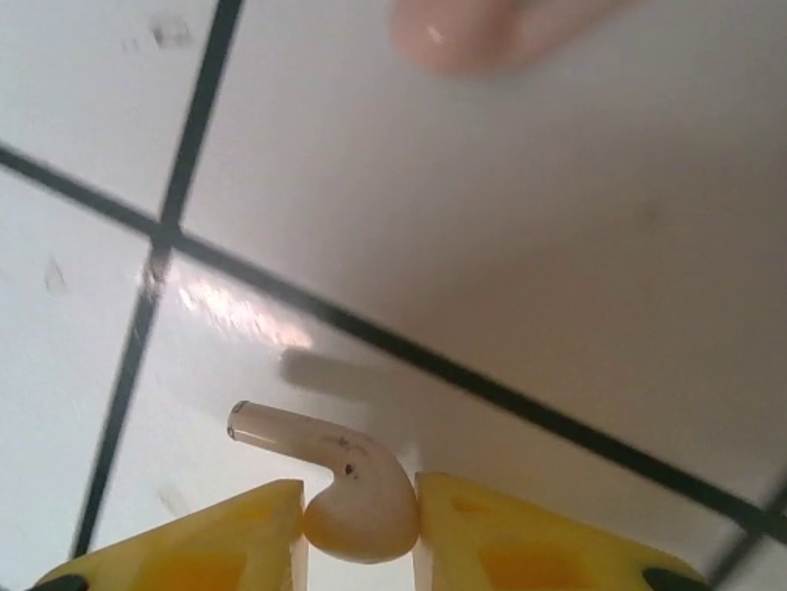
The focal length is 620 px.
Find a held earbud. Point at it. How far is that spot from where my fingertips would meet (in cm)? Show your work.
Where the fingertips would meet: at (359, 509), depth ≈ 9.3 cm
Held earbud: at (349, 501), depth ≈ 9.1 cm
Forward = object depth - fingertip depth = 9.1 - 9.3 = -0.2 cm
Right of the fingertips ≈ -0.1 cm
Down from the fingertips ≈ -0.2 cm
Straight-line distance = sqrt(forward^2 + right^2 + down^2) = sqrt((-0.2)^2 + (-0.1)^2 + (-0.2)^2) = 0.3 cm
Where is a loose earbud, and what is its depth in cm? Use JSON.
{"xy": [494, 3], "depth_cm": 7.4}
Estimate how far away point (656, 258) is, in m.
0.081
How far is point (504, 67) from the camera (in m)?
0.078
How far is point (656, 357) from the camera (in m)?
0.085
